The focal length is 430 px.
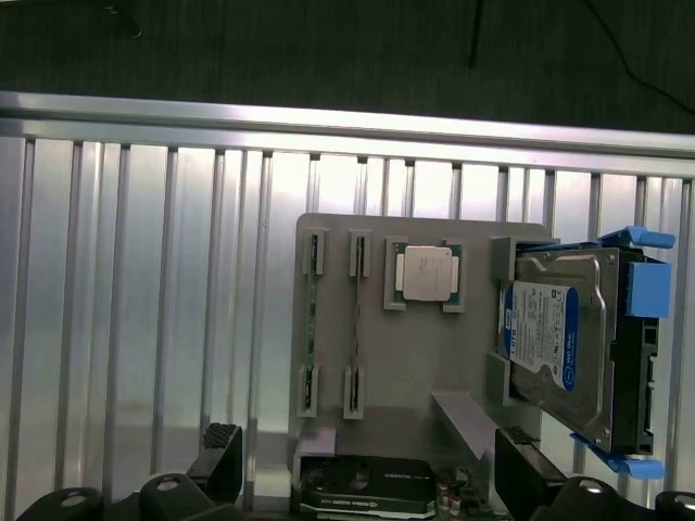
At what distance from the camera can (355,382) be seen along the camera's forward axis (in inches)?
13.31

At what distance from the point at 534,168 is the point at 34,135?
42.2 cm

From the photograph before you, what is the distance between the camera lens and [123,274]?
356mm

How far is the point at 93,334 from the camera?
0.35 meters

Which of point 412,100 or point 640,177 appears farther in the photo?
point 412,100

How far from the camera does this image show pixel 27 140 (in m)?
0.35

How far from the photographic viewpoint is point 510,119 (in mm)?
1231

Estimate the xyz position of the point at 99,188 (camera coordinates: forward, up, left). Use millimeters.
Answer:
(356, 65, 207)

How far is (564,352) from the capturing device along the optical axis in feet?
0.81

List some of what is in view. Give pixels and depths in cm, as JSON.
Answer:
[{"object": "blue-labelled hard drive", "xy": [554, 347], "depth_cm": 25.7}, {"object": "graphics card", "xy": [369, 474], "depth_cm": 30.3}, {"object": "gray holder", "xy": [434, 369], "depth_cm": 35.2}, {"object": "square silver processor", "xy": [424, 271], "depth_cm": 33.8}, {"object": "ram", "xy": [312, 326], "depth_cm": 34.5}]

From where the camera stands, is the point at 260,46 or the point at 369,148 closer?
the point at 369,148

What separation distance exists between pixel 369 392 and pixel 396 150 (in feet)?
0.67

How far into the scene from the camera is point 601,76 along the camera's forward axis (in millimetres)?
1248

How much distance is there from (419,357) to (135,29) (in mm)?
1301

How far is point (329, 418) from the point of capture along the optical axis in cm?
34.9

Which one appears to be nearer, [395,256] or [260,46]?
[395,256]

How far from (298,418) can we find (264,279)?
11.8 centimetres

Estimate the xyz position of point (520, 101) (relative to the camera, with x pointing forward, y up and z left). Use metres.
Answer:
(1.234, 0.477, -0.506)
